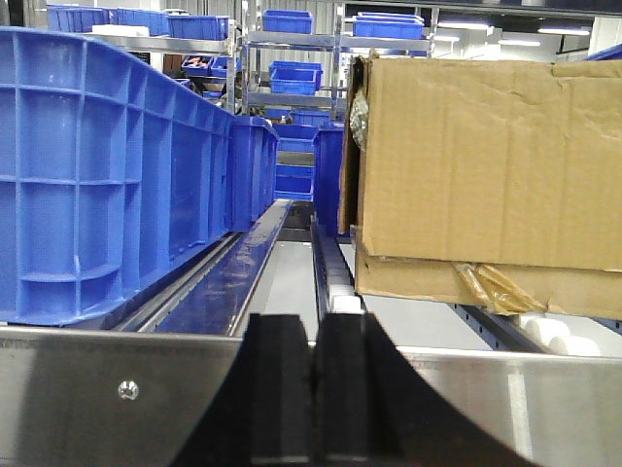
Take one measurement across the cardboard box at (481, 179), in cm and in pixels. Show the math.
Physical size ~ 18.4 cm
Edges: (480, 303), (482, 61)
Size in pixels = sqrt((482 - 480)**2 + (303 - 61)**2) = 242 px
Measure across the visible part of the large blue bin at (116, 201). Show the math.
Physical size ~ 15.8 cm
Edges: (116, 48), (116, 307)
Size in pixels = 307 - 48 = 259 px
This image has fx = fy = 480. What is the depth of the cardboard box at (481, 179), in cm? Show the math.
Depth = focal length * physical size / size in pixels = 480 * 18.4 / 242 = 36.5 cm
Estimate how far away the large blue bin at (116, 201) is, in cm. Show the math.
Depth = focal length * physical size / size in pixels = 480 * 15.8 / 259 = 29.3 cm
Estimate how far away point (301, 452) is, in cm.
7.1
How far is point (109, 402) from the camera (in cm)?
20.1
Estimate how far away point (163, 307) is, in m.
0.375
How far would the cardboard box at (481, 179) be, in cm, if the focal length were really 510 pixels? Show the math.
Depth = focal length * physical size / size in pixels = 510 * 18.4 / 242 = 38.8 cm
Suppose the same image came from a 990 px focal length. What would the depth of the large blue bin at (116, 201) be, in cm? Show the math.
Depth = focal length * physical size / size in pixels = 990 * 15.8 / 259 = 60.4 cm
